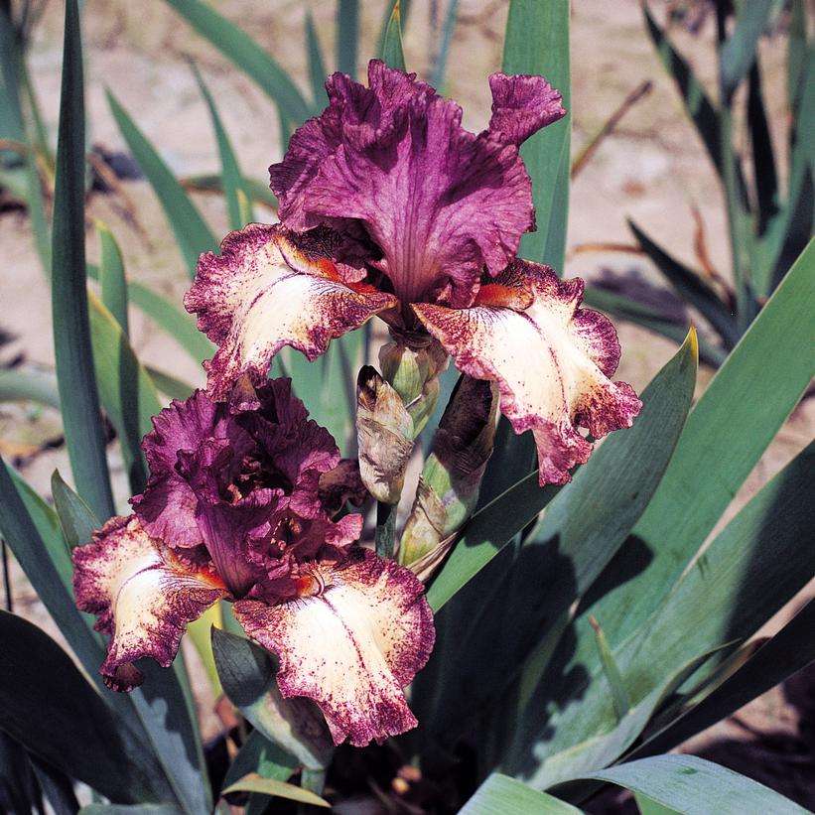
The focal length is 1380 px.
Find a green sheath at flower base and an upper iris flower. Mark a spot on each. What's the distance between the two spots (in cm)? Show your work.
Green sheath at flower base: at (451, 475), depth ≈ 43.4 cm
Upper iris flower: at (419, 259), depth ≈ 40.6 cm
Gap across the image ≈ 6.6 cm
Depth gap = 43.4 - 40.6 = 2.8 cm
Total distance = √(gap across the image² + depth gap²) = √(6.6² + 2.8²) = 7.2 cm
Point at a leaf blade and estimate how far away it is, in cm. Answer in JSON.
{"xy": [166, 190], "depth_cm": 64.7}
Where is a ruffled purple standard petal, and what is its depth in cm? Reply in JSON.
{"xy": [417, 179], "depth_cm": 39.1}
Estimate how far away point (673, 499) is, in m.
0.523
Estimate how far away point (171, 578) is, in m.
0.432
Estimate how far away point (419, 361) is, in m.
0.414
